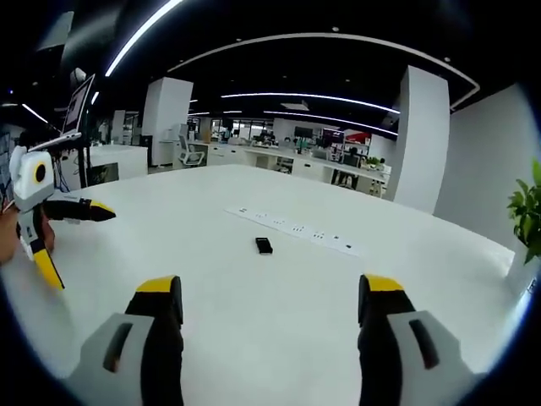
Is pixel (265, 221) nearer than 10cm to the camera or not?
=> no
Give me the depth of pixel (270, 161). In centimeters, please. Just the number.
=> 324.8
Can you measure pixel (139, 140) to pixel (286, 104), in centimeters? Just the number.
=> 436.6
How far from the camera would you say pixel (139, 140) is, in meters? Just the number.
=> 3.864
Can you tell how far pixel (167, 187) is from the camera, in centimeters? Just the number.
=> 47.0
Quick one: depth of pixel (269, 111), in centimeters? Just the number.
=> 454.5
